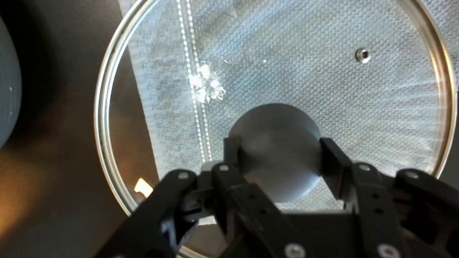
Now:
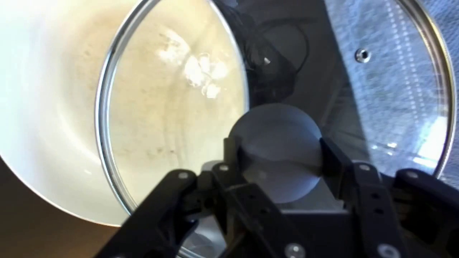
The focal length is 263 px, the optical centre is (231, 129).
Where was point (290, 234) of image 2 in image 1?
on the gripper
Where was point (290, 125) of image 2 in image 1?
moved
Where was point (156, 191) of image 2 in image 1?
on the gripper
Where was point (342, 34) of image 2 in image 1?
[135, 51]
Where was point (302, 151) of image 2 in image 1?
moved
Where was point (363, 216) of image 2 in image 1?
on the gripper
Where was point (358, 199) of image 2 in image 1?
on the gripper
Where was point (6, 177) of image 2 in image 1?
out of view
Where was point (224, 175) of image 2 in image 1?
on the gripper
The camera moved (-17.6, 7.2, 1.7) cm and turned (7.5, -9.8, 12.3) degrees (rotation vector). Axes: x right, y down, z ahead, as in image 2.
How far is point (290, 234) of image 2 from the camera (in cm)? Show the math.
Match in image 1: it moves with the camera, so can't triangulate
Depth ≈ 7.5 cm
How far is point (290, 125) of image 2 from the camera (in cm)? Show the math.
Match in image 1: it moved, so can't triangulate
Depth ≈ 16.0 cm
